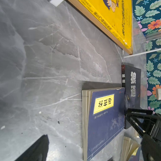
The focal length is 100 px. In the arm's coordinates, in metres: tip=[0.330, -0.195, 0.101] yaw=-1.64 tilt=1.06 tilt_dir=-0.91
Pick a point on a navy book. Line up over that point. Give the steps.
Navy book: at (104, 122)
Going straight down, the gripper lands at: (44, 127)
Offset right in the image: about 0.140 m
Offset up in the image: about -0.016 m (measured parallel to the ground, though from here the point appears above the landing spot)
Image right, in the arm's axes = (cos(yaw), sin(yaw)) = (cos(-1.64), sin(-1.64)) = (-0.069, -0.998)
Image up, in the arm's axes = (-sin(yaw), cos(yaw)) = (0.998, -0.069)
Move = offset right * image right + offset up * image up = 0.140 * (-0.069, -0.998) + (-0.016) * (0.998, -0.069) = (-0.026, -0.139) m
Target = tip + move = (0.330, -0.195) + (-0.026, -0.139) = (0.304, -0.334) m
Distance to move = sqrt((-0.026)^2 + (-0.139)^2) = 0.141 m
Lined up to begin with (within 0.02 m)? 0.141 >= 0.02, so no
